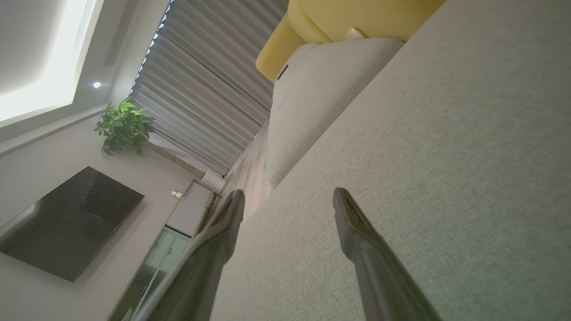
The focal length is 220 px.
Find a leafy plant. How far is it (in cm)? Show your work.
Location: (122, 127)
Endpoints: (109, 154), (135, 107)
Size in pixels = sqrt((135 - 109)^2 + (154 - 107)^2) = 54 px
Physical size ≈ 78.4 cm
Depth = focal length * physical size / size in pixels = 220 * 78.4 / 54 = 319.4 cm
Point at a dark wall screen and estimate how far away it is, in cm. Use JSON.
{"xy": [67, 223], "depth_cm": 206.0}
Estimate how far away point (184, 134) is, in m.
4.066
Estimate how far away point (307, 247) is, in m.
0.261
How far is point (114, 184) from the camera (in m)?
2.683
